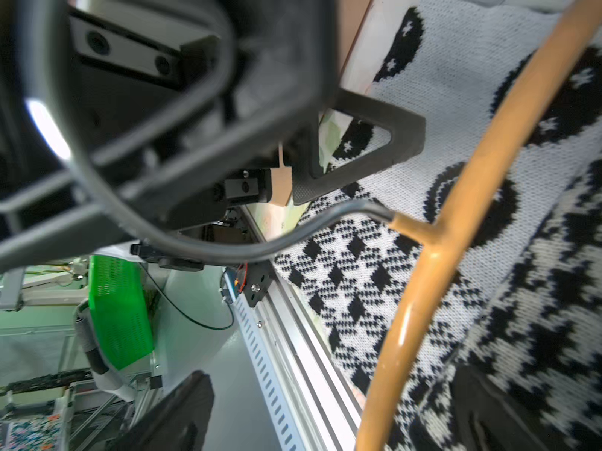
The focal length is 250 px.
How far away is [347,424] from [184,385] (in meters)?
0.222

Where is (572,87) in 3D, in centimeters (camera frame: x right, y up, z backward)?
(16.3, 7.7, -13.9)

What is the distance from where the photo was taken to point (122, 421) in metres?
2.202

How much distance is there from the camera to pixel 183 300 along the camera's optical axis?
645mm

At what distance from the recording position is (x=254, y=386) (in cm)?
36.7

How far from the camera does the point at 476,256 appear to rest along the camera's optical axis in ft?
0.531

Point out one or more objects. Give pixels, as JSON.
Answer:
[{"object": "hook", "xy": [346, 206]}]

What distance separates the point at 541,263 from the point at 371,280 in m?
0.117

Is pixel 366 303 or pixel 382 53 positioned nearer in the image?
pixel 366 303

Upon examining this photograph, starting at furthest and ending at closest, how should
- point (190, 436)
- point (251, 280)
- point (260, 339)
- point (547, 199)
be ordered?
1. point (251, 280)
2. point (260, 339)
3. point (547, 199)
4. point (190, 436)

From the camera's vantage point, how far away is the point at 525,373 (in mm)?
127

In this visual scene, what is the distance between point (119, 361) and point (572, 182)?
867mm

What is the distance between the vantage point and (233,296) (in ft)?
1.506

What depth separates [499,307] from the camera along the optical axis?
0.145 metres

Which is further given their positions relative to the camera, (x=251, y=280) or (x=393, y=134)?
(x=251, y=280)

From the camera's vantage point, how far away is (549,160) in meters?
0.141

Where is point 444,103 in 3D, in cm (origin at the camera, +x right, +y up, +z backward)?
(11.6, 9.1, -19.5)

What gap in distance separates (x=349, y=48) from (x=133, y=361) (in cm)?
81.6
